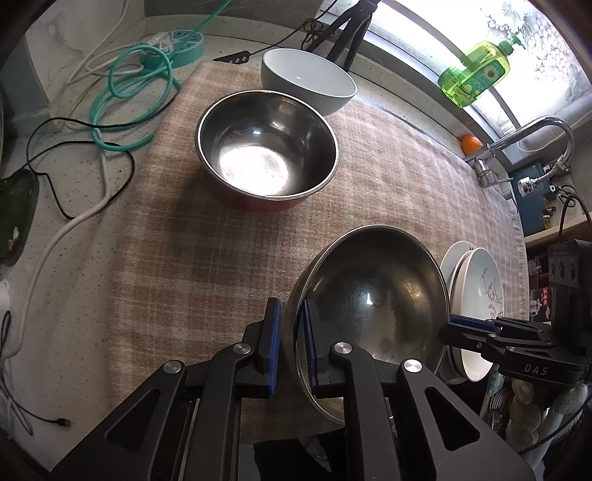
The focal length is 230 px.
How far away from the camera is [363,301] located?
167 mm

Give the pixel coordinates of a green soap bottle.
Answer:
(477, 74)

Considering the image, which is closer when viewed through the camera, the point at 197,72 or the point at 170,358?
the point at 170,358

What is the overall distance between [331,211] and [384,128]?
19.0 centimetres

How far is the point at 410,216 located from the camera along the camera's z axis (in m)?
0.260

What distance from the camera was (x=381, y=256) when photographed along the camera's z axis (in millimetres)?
168

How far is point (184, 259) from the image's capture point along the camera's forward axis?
171 millimetres

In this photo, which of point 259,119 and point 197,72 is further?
point 197,72

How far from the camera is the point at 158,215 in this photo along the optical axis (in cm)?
16.9

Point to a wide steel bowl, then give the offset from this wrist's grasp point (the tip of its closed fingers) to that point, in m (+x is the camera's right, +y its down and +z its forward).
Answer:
(374,300), offset (0.066, 0.009, 0.038)

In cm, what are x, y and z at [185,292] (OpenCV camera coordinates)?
(-8.4, 3.7, 16.5)

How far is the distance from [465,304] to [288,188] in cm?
29.5

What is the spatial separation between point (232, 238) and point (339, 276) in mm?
93

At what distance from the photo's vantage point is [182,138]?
0.613 ft

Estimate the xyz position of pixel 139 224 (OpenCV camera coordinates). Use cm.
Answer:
(-12.8, -1.8, 16.1)

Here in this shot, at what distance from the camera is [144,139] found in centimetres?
20.1

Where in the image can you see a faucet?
[518, 135]

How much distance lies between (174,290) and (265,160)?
13.4 cm

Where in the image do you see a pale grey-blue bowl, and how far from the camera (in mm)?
[307, 81], 226 mm

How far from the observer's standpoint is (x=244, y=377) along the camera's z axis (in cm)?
6.7

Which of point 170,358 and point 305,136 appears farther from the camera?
point 305,136
